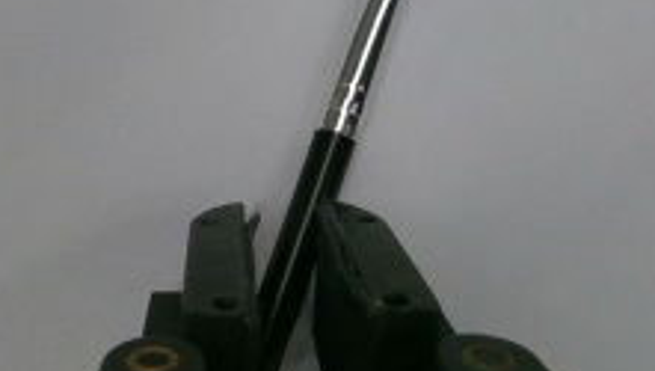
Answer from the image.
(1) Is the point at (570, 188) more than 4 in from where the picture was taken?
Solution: yep
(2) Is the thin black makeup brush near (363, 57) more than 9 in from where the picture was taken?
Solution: nope
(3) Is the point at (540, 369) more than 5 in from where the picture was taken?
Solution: nope
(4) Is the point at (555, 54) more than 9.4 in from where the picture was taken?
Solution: nope
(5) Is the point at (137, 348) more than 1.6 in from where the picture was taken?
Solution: yep
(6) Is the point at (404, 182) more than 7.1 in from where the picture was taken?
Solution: nope
